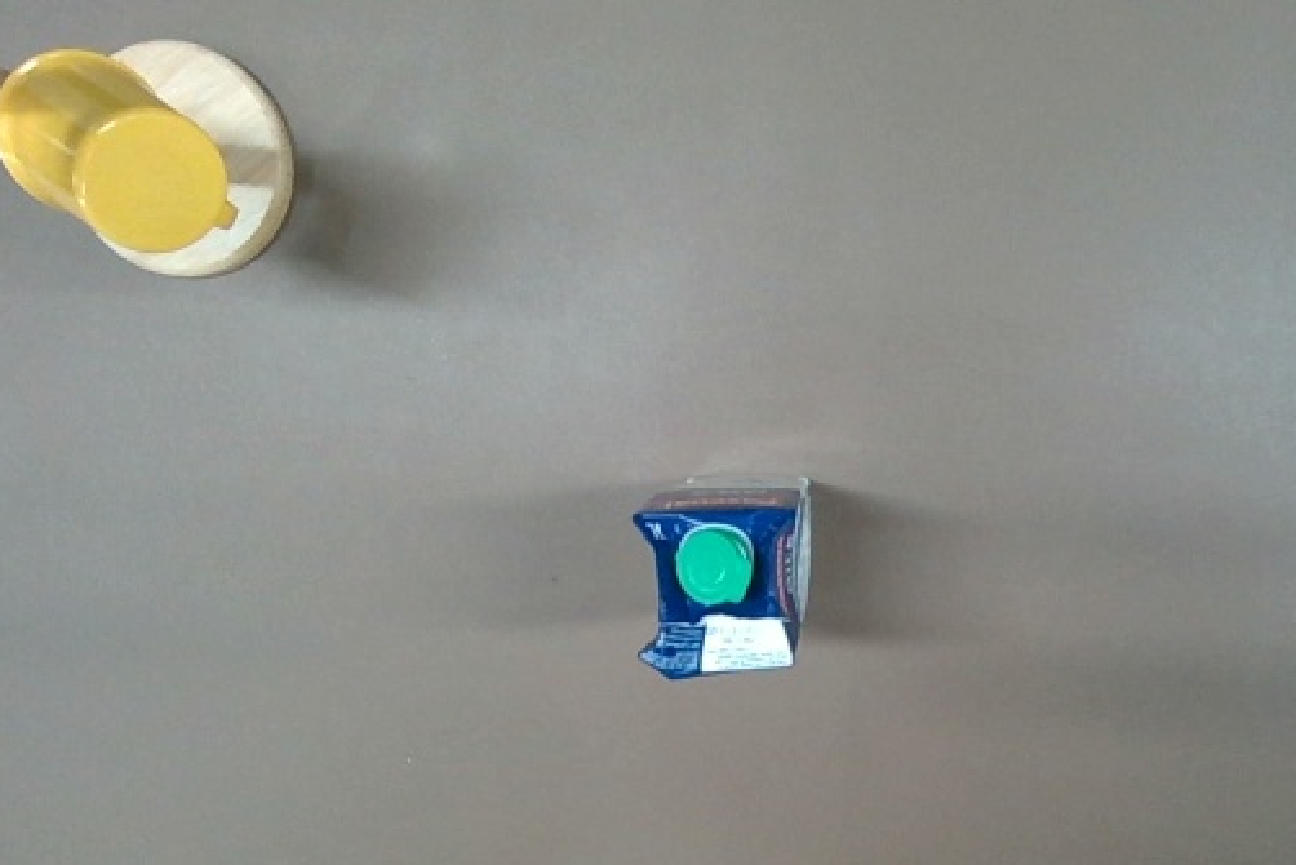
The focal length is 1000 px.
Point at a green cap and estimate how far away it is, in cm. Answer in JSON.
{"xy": [716, 553], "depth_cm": 41.8}
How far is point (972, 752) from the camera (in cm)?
63.8
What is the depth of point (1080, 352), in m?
0.594
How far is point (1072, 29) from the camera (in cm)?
56.3
